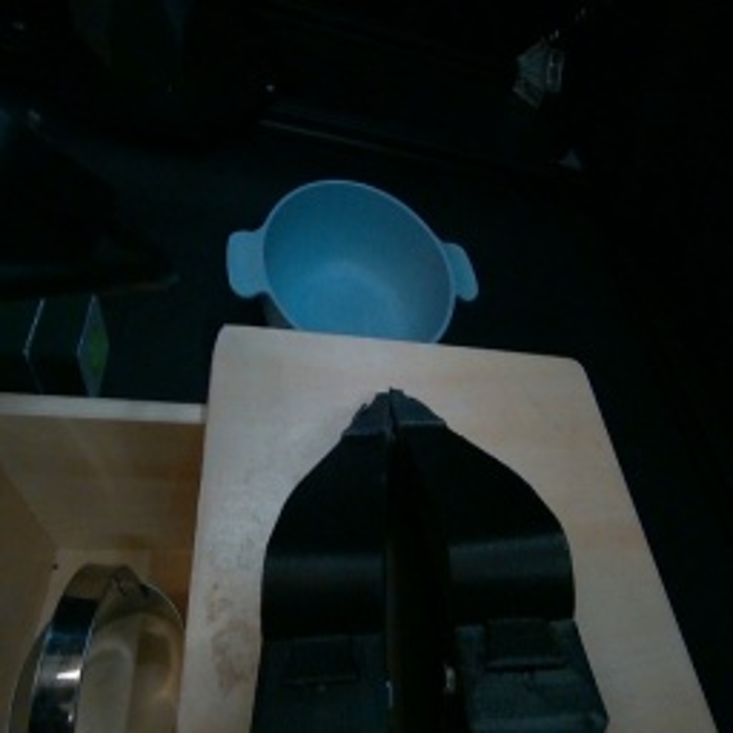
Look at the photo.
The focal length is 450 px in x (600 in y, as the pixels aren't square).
Along the camera's viewing axis, the spot at pixel 528,625 is three inches out.
The depth of the spot at pixel 459,614 is three inches.
Seen from the camera, the spot at pixel 562,668 lies at a depth of three inches.
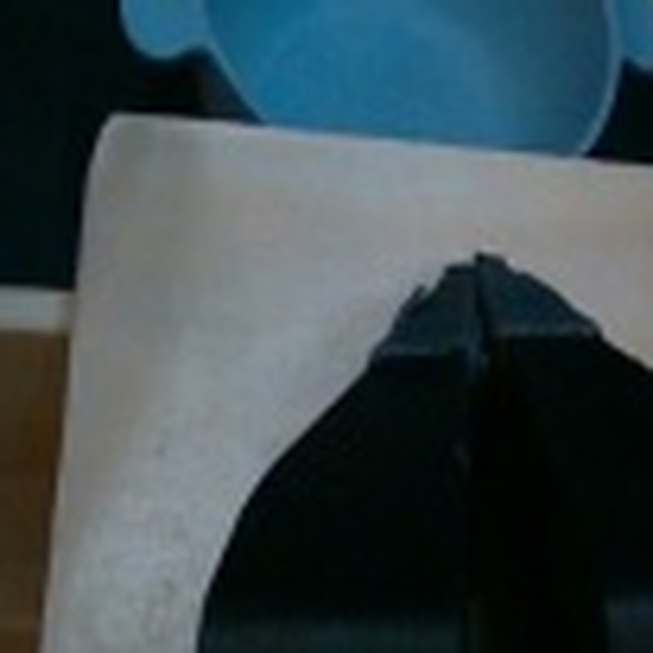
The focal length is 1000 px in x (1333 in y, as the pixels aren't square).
Along the camera's viewing axis, the spot at pixel 396,402 is four inches out.
The depth of the spot at pixel 339,504 is three inches.
Seen from the camera, the spot at pixel 624,605 lies at a depth of three inches.
